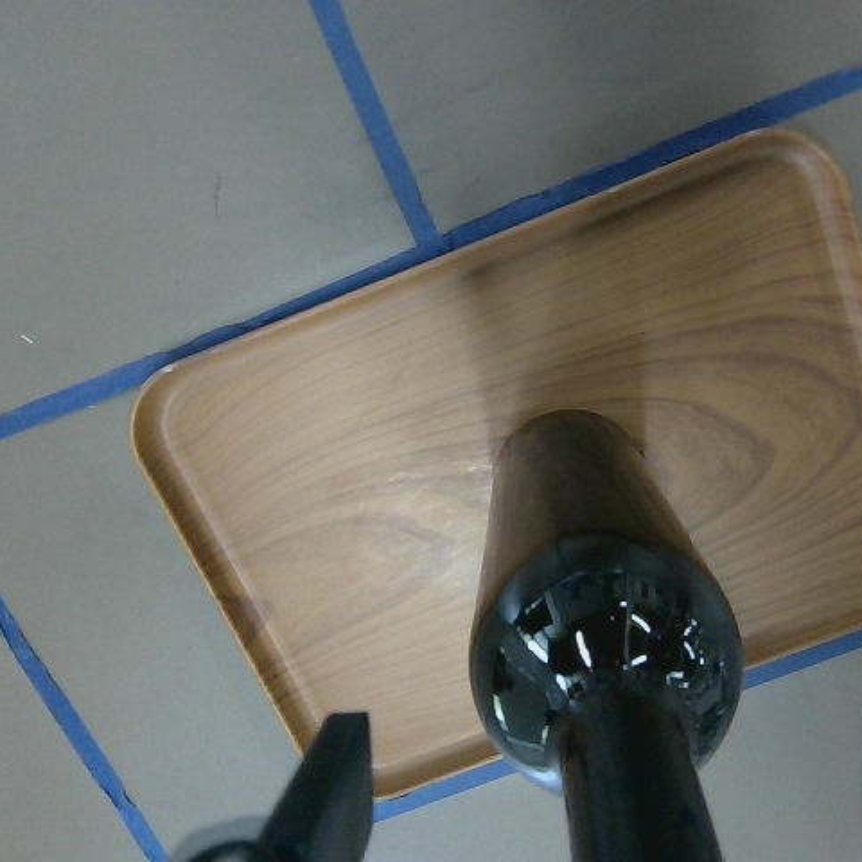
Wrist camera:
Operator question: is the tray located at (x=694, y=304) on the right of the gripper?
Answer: Yes.
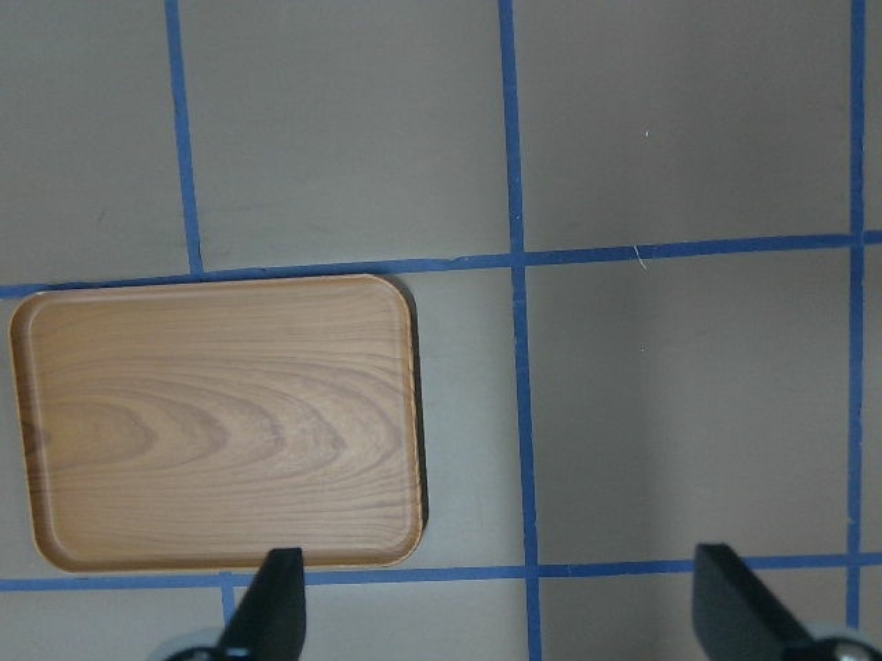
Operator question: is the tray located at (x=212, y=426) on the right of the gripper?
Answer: No.
